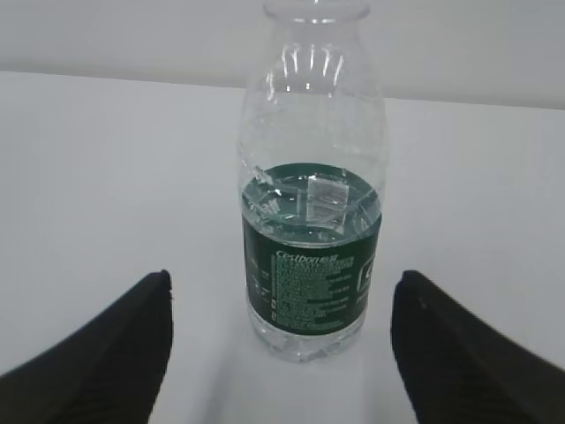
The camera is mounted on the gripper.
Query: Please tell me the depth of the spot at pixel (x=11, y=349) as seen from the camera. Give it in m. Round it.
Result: 0.22 metres.
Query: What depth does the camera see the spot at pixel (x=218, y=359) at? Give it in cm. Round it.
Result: 21 centimetres.
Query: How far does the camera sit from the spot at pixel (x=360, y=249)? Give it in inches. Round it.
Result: 7 inches.
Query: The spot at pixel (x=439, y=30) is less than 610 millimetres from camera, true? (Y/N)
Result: Y.
